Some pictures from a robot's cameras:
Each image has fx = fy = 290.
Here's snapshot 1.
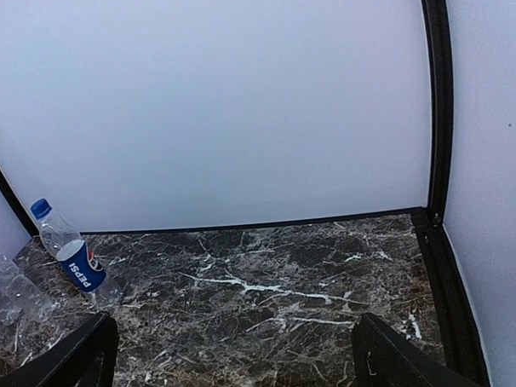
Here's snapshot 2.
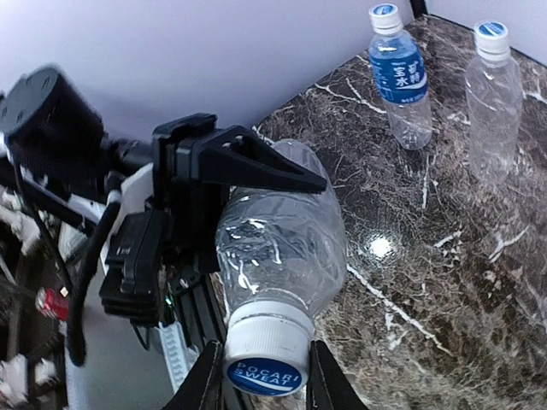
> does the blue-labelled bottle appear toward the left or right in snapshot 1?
Left.
